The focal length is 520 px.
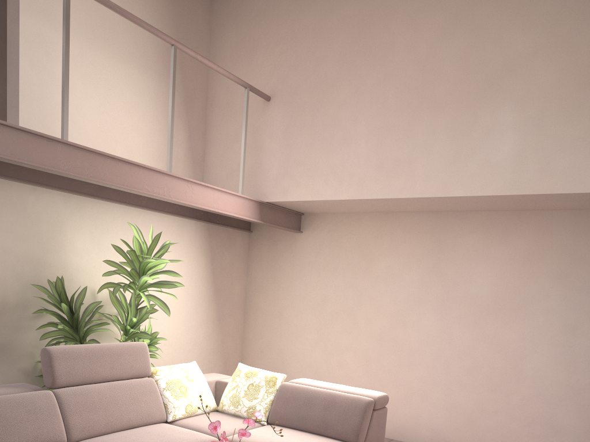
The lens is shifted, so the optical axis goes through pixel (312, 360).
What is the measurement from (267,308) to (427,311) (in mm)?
1898

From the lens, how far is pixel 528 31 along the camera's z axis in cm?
374

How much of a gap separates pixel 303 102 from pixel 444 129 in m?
1.39

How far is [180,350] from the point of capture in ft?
17.6

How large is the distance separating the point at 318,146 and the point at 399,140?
0.79 metres

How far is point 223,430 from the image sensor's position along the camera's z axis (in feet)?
12.1

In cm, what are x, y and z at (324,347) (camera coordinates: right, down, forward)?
(12, -13, 561)

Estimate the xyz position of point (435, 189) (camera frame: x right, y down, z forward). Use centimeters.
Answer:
(98, -137, 417)

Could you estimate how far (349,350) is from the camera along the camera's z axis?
5454mm

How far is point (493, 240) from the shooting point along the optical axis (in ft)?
15.2

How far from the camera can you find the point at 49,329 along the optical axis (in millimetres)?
4140

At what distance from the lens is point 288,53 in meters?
4.80

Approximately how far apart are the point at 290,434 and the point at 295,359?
220 centimetres

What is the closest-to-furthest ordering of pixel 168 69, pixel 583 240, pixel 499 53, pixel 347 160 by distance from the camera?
pixel 499 53
pixel 583 240
pixel 347 160
pixel 168 69

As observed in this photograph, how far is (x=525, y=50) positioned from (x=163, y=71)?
124 inches

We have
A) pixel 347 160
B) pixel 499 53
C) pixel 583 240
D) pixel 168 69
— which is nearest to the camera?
pixel 499 53

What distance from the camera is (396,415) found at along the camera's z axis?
206 inches

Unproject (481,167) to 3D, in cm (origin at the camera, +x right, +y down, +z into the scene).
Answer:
(129, -147, 397)

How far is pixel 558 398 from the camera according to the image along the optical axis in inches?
174

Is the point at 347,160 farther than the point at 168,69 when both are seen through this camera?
No

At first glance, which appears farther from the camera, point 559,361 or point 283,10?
point 283,10

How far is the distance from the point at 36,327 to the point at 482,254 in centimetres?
378

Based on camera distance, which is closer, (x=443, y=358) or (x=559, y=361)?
(x=559, y=361)
